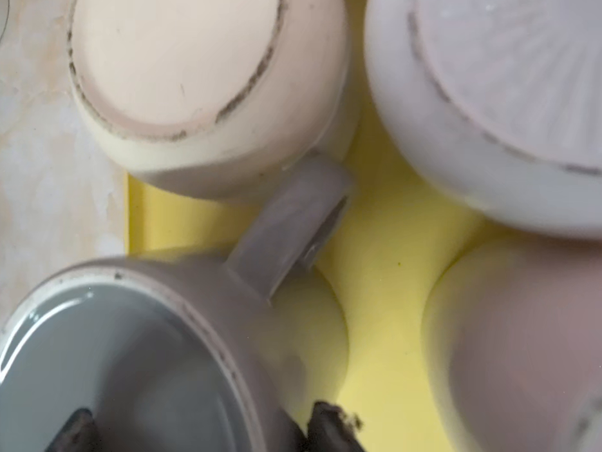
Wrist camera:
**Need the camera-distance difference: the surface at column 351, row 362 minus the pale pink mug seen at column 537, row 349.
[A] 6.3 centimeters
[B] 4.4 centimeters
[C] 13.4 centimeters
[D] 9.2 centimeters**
D

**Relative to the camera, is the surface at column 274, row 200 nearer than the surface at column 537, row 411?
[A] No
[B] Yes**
A

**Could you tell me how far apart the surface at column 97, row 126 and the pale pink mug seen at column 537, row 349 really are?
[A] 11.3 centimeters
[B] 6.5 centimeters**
A

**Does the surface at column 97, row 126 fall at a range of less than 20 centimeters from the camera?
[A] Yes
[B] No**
A

